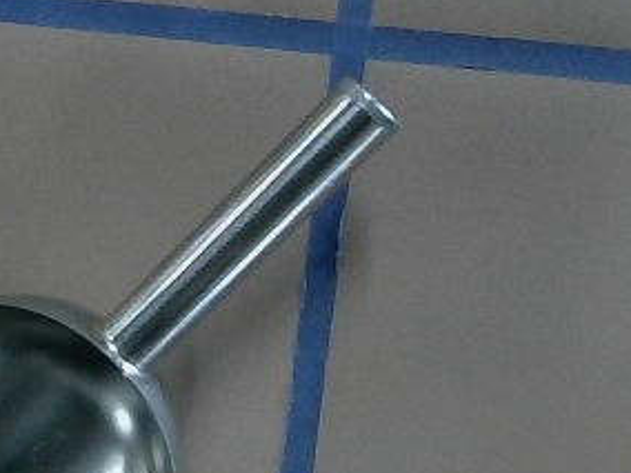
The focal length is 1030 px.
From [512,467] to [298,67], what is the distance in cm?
13.6

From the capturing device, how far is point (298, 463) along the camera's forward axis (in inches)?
12.48

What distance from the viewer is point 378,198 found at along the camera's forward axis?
31.5cm

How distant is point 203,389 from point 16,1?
0.134 m

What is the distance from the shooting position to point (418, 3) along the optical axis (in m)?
0.313

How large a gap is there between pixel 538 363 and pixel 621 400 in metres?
0.026

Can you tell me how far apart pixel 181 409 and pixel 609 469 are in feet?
0.421

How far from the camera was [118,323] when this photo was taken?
0.270 m

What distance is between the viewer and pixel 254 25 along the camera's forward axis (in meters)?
0.312

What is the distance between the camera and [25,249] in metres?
0.313

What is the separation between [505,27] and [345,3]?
0.155ft

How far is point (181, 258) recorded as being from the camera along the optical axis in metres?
0.266

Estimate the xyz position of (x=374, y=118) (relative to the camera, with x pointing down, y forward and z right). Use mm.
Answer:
(-29, 255, 14)

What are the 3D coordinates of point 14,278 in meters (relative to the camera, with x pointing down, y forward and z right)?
(0.013, 0.313, -0.094)

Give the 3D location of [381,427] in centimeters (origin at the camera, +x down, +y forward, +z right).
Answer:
(5.8, 31.8, 1.9)

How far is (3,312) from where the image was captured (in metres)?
0.273

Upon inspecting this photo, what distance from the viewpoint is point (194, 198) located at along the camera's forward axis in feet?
1.027

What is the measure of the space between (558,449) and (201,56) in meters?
0.159
